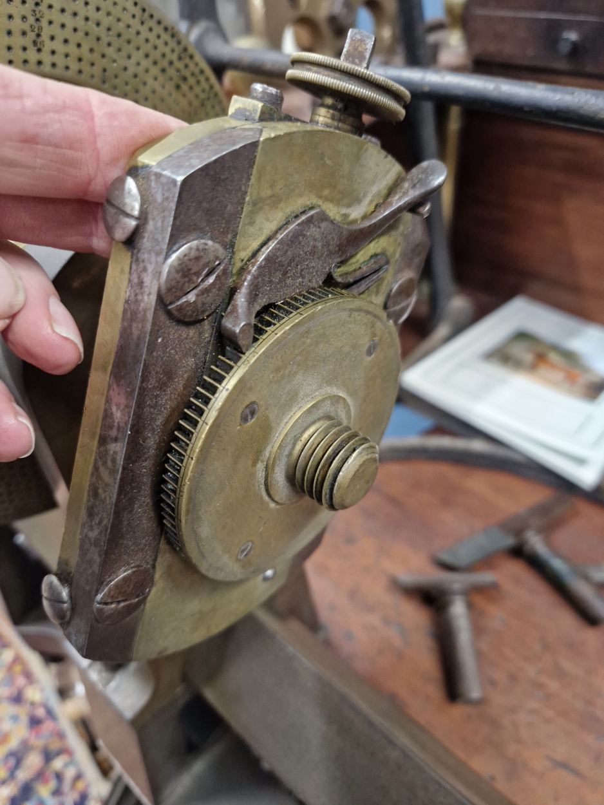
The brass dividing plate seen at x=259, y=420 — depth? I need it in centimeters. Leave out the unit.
19.8

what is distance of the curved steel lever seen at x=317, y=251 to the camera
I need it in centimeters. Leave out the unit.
20.1

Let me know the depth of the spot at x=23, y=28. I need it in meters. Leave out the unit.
0.207

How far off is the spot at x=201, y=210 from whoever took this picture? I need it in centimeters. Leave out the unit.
17.6

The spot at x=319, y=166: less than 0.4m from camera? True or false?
True

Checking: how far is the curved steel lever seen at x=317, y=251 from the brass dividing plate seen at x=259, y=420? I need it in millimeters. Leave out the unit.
44

